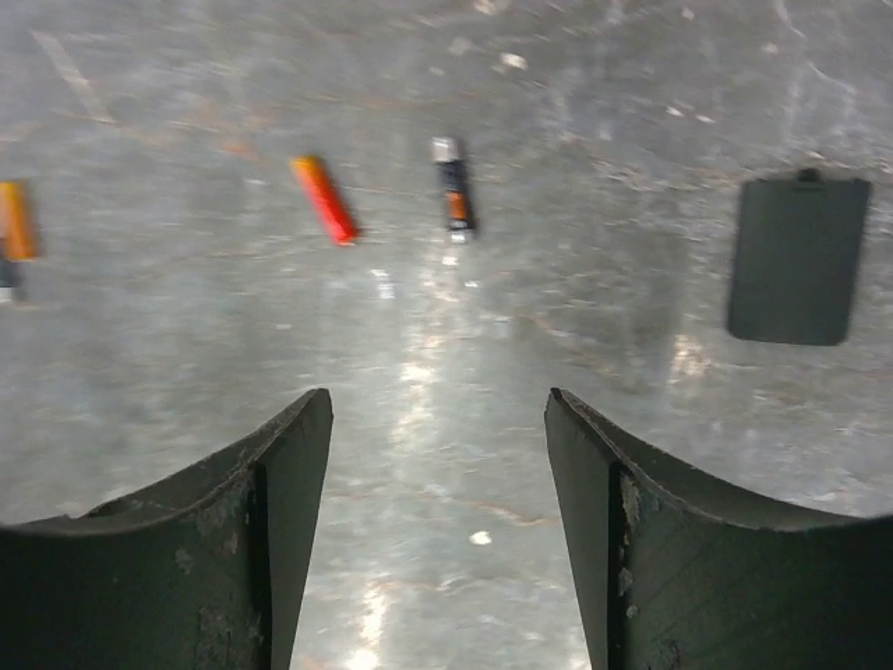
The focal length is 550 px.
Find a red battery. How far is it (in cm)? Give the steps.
Position in the image: (324, 200)
Opposite edges: (303, 155), (351, 244)
Span in the image = sqrt((351 - 303)^2 + (244 - 155)^2) = 101 px
Actual span: about 4.5 cm
Depth = focal length * actual span / span in the image = 550 * 4.5 / 101 = 24.5 cm
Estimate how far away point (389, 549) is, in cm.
26.6
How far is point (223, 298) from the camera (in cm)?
27.4
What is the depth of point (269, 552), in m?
0.10
